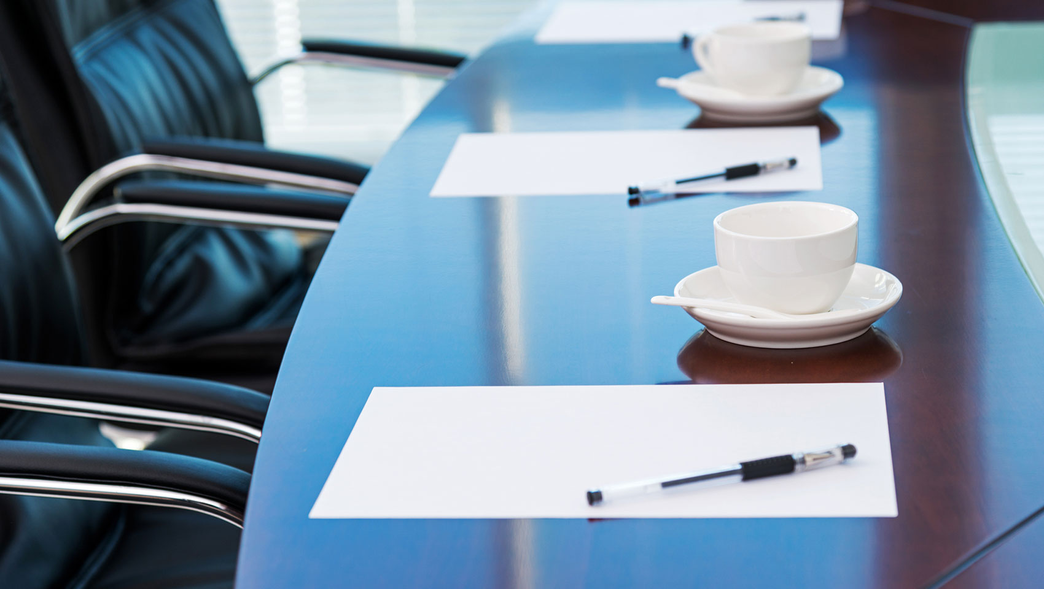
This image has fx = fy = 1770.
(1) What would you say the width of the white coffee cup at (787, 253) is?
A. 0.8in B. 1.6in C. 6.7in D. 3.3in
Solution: D. 3.3in
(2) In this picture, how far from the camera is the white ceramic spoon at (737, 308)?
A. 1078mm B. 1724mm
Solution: A. 1078mm
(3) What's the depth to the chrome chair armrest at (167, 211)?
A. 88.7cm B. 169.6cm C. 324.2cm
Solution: B. 169.6cm
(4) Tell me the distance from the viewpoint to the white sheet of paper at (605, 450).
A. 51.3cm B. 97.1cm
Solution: B. 97.1cm
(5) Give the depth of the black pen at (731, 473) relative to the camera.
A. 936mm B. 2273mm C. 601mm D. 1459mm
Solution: A. 936mm
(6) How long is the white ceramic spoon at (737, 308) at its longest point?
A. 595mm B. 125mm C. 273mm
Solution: B. 125mm
